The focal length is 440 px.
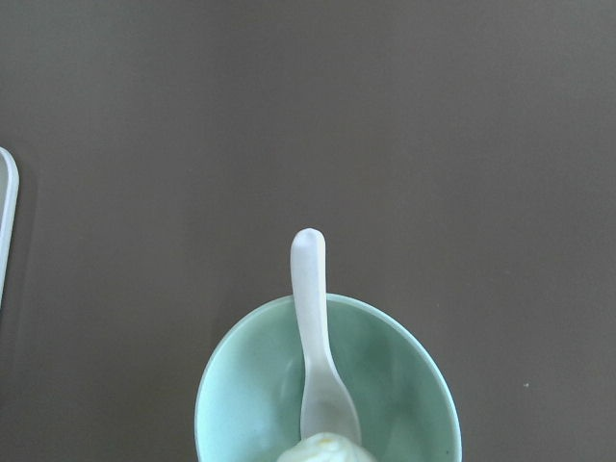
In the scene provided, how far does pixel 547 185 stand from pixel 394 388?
140 mm

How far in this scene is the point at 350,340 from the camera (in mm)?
243

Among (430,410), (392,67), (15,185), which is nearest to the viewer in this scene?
(430,410)

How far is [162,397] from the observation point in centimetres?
30.7

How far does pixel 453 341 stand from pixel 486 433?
5.1 centimetres

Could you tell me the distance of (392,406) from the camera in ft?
0.790

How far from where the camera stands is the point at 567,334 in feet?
0.775

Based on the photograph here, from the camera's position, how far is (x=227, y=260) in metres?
0.303

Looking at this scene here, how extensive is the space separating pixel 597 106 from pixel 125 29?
0.337 m

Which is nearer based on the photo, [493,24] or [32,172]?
[493,24]

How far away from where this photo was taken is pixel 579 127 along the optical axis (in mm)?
245

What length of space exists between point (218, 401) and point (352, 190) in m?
0.147

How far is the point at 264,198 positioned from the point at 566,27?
20.6 centimetres

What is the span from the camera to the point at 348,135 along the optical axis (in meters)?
0.286

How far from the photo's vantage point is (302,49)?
0.994 feet

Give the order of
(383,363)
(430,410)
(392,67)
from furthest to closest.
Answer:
(392,67) > (383,363) > (430,410)

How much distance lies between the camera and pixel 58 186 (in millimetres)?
357

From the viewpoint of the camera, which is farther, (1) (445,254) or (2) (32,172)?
(2) (32,172)

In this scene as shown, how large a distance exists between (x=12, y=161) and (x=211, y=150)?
180 mm

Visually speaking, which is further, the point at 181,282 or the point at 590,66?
the point at 181,282

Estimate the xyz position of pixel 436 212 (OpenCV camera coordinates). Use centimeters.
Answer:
(7.5, -1.0, 26.4)

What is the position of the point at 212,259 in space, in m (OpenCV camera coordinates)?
(-0.067, 0.021, 0.307)

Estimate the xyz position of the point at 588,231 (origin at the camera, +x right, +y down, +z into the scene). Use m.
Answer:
(0.150, 0.001, 0.238)
